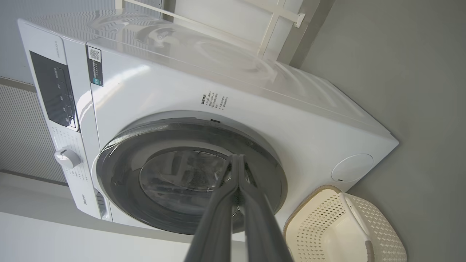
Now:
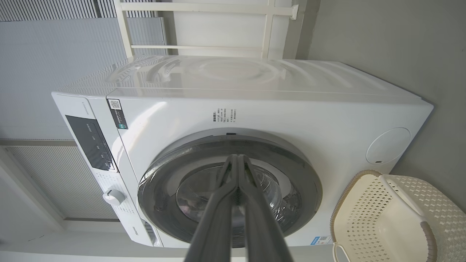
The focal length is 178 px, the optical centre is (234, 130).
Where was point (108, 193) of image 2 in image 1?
[62, 153]
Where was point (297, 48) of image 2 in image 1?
[293, 56]
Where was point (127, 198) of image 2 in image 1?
[83, 162]
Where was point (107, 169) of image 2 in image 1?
[67, 125]
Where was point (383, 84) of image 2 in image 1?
[362, 111]
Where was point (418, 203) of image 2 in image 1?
[366, 223]
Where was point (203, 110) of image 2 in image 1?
[192, 88]
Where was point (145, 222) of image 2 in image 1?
[97, 193]
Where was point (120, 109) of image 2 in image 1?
[99, 61]
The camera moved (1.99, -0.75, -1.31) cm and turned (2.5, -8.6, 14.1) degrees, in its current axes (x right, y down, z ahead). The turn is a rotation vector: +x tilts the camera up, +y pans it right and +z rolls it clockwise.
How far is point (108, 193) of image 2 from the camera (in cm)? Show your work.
Match in image 1: (62, 153)
Lens distortion: too large to triangulate
Depth by eye ≈ 46.7 cm
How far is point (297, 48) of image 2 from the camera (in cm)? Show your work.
Match in image 1: (293, 56)
Lens distortion: small
With the camera's turn undone = (293, 56) rotated by (-2.5, 8.6, -14.1) degrees = (302, 45)
Shift in x = 302 − 297 = 5 px, too small to triangulate
Depth by eye ≈ 93.2 cm
